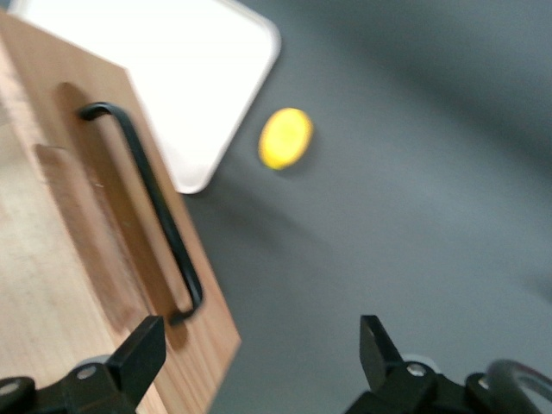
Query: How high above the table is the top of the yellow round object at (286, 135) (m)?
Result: ~0.041 m
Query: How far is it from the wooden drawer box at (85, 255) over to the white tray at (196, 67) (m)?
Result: ~0.366 m
